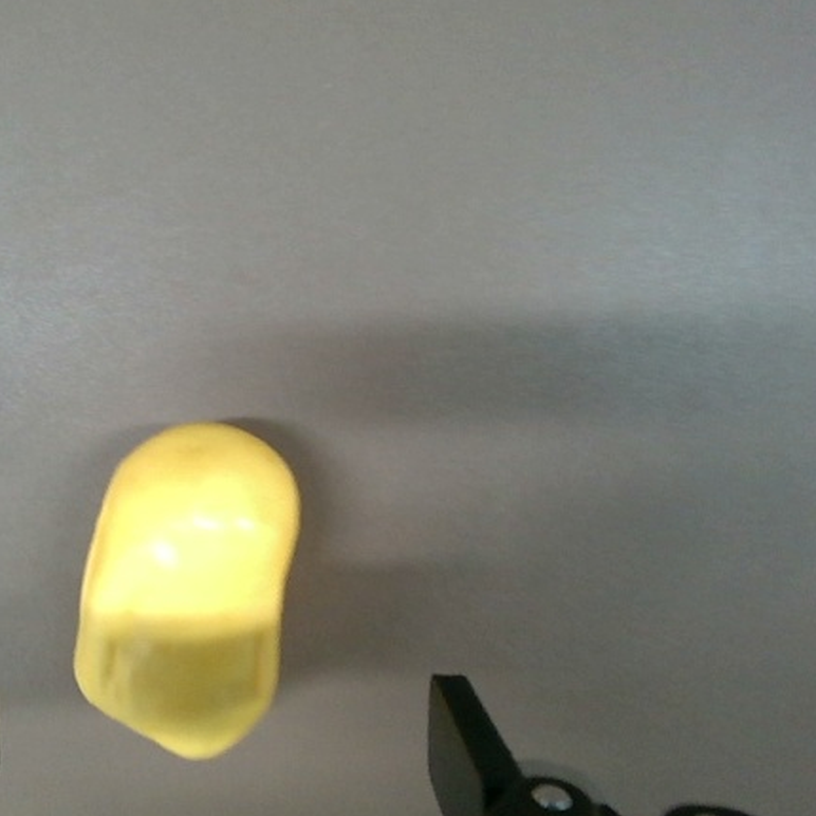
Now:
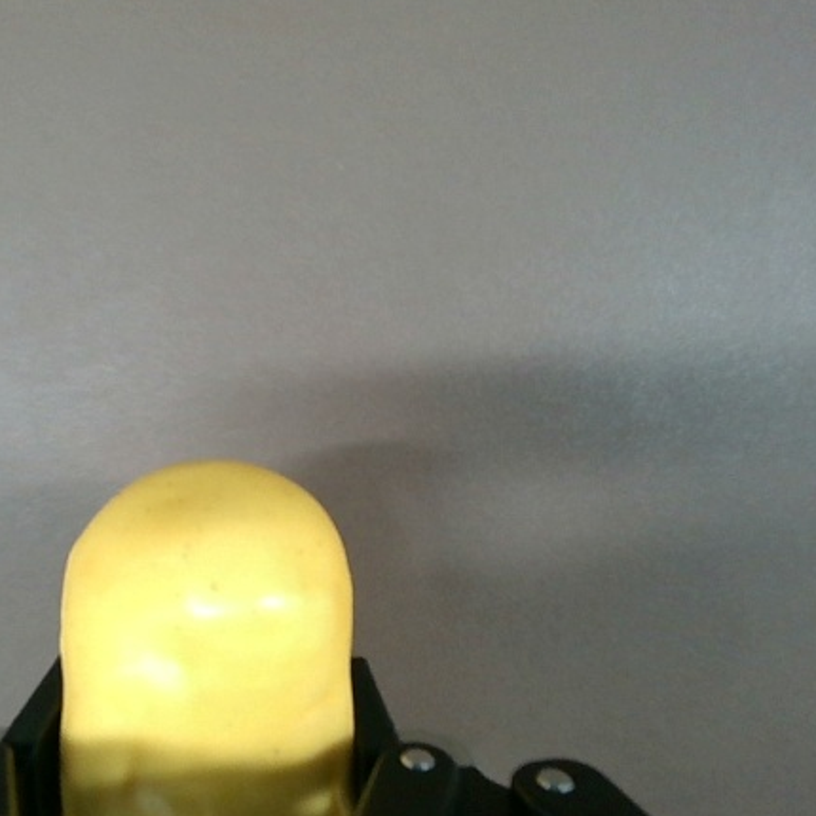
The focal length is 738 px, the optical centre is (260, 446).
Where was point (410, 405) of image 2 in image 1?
[393, 343]
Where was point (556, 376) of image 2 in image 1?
[537, 330]
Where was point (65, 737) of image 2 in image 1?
moved
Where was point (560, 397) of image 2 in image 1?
[538, 350]
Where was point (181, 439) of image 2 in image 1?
[166, 355]
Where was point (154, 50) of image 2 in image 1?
out of view
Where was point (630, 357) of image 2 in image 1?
[611, 318]
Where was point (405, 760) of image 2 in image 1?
on the gripper
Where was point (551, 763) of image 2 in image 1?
on the gripper
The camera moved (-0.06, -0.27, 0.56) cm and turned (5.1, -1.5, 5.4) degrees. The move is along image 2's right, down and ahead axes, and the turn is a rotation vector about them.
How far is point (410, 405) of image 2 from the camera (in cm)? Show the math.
Match in image 1: (393, 343)
Lens distortion: small
Without the rotation = (393, 343) rotated by (-5.1, 1.5, -5.4) degrees = (405, 396)
Shift in y = 396 - 405 = -9 px, too small to triangulate
Depth ≈ 20.5 cm
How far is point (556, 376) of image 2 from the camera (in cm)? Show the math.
Match in image 1: (537, 330)
Lens distortion: small
Without the rotation = (537, 330) rotated by (-5.1, 1.5, -5.4) degrees = (547, 369)
Shift in x = 547 - 556 = -9 px, too small to triangulate
Depth ≈ 20.2 cm
